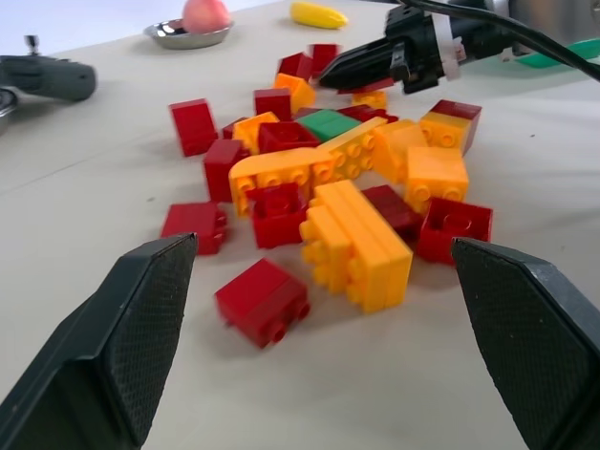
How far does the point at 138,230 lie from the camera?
236mm

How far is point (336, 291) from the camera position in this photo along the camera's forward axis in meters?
0.186

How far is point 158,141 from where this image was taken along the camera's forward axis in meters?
0.333

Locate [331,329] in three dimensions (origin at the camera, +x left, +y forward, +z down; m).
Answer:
(-0.014, 0.171, 0.047)

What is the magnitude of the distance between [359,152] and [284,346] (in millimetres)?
141

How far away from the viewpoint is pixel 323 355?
0.162 m

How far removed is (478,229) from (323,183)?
3.49 inches

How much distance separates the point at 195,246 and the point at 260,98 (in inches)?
8.22

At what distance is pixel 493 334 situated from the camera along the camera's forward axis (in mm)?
83

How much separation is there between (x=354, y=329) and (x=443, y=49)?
0.204 meters

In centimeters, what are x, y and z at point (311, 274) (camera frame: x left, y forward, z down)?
(-0.6, 19.8, 2.6)

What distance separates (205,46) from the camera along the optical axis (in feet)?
1.894

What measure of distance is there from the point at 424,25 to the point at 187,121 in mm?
188

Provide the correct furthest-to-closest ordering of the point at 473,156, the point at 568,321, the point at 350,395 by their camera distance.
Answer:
the point at 473,156, the point at 350,395, the point at 568,321

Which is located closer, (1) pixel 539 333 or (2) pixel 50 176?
(1) pixel 539 333

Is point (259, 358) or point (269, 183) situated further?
point (269, 183)

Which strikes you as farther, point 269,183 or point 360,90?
point 360,90

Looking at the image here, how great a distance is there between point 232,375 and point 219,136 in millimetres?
224

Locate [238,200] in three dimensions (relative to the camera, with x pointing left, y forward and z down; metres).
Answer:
(0.036, 0.221, -0.014)

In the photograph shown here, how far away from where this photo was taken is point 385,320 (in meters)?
0.174

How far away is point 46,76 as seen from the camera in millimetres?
360

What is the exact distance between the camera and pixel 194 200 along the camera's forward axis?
0.258 meters

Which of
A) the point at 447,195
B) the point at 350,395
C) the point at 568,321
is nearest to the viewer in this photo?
the point at 568,321
